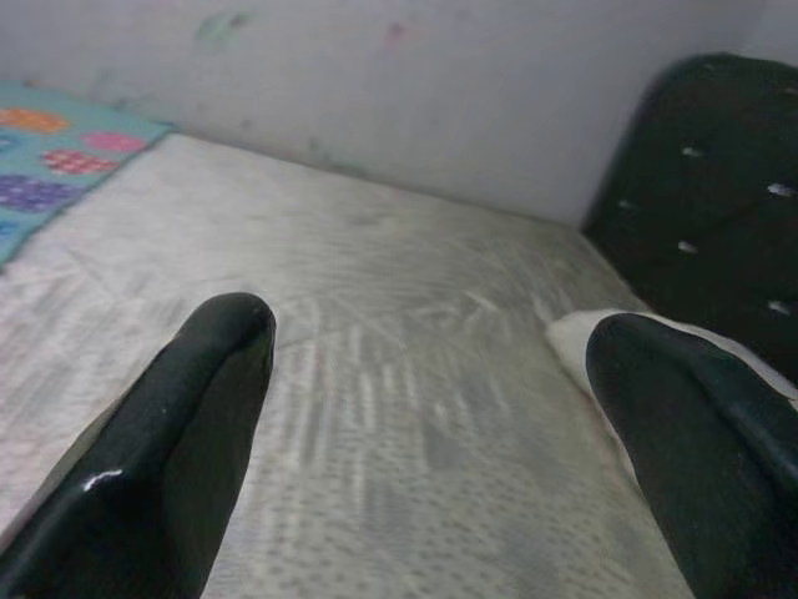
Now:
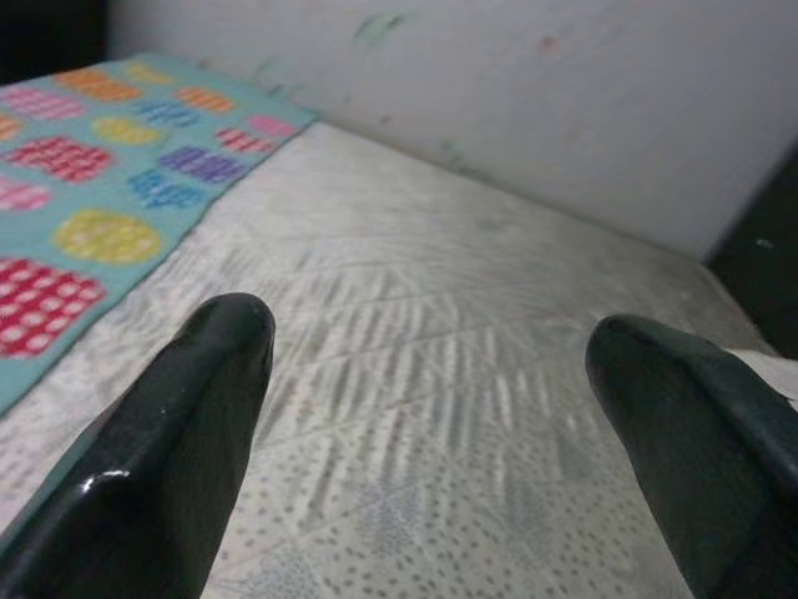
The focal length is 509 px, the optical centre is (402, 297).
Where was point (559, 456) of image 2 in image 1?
[425, 447]
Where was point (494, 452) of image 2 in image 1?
[353, 457]
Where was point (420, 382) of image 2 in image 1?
[273, 396]
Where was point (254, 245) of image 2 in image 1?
[83, 275]
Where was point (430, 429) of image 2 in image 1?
[281, 446]
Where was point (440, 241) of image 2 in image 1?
[306, 243]
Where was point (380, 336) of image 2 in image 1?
hidden
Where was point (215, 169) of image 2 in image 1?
[38, 196]
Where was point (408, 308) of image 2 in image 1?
hidden
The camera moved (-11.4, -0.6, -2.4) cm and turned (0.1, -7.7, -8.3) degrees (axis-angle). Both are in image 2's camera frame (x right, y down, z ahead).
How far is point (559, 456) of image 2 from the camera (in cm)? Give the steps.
Match in image 1: (425, 447)
Lens distortion: small
Without the rotation = (425, 447) rotated by (-0.1, 7.7, 8.3) degrees = (472, 457)
Shift in x = 472 - 559 = -87 px
Pixels from centre = 472 - 402 = 70 px
Depth = (focal length * move right - pixels from centre * move ahead) / shift = (509 * (-11.4) - 70 * (-2.4)) / (-87) = (-5802.6 - (-168)) / (-87) = -5634.6 / (-87) = 64.8 cm
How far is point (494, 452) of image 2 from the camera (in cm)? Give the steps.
Match in image 1: (353, 457)
Lens distortion: small
Without the rotation = (353, 457) rotated by (-0.1, 7.7, 8.3) degrees = (399, 453)
Shift in x = 399 - 494 = -95 px
Pixels from centre = 399 - 402 = -3 px
Depth = (focal length * move right - pixels from centre * move ahead) / shift = (509 * (-11.4) - (-3) * (-2.4)) / (-95) = (-5802.6 - 7.2) / (-95) = -5809.8 / (-95) = 61.2 cm
